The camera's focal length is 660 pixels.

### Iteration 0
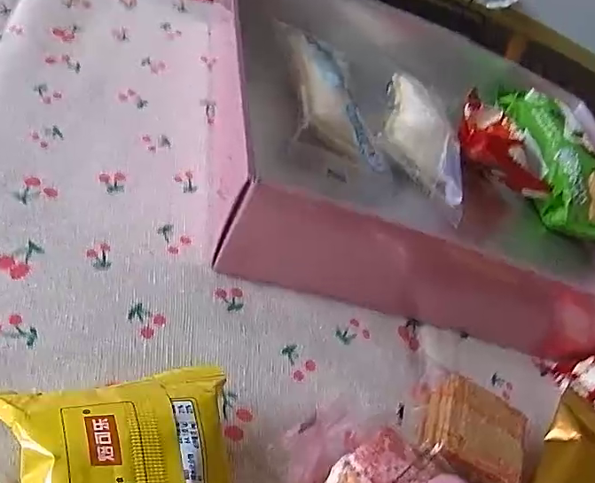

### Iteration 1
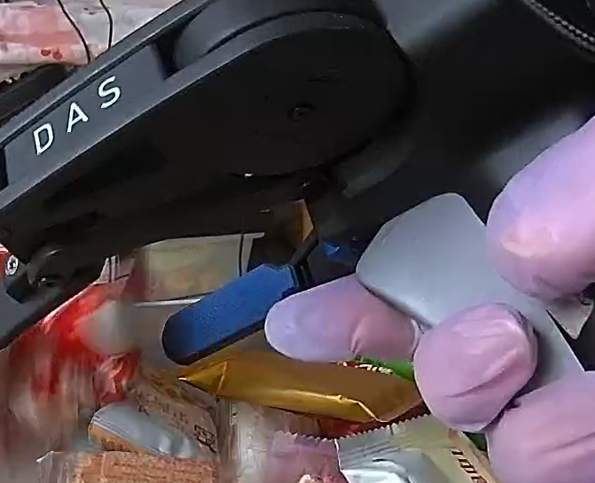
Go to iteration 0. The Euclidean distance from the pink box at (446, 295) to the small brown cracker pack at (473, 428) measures 2.3 inches.
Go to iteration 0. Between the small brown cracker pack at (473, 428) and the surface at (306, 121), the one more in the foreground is the small brown cracker pack at (473, 428).
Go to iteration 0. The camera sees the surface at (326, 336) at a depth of 9.4 inches.
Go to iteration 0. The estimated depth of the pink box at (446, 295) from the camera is 10.0 inches.
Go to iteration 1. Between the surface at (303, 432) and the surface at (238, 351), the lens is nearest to the surface at (303, 432).
